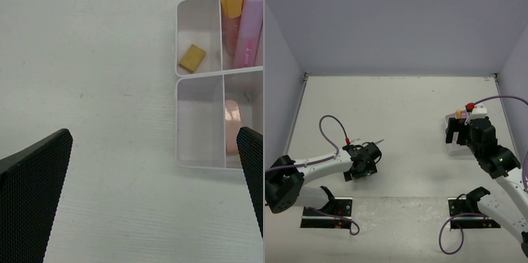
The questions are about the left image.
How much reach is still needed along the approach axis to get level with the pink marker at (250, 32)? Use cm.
17.3 centimeters
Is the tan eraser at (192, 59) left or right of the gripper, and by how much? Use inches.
1.9 inches to the right
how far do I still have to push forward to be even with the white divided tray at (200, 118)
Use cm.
12.9 centimeters
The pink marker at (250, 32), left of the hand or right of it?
right
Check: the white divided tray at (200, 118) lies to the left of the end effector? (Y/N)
N
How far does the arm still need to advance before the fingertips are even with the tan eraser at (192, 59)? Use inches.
7.5 inches
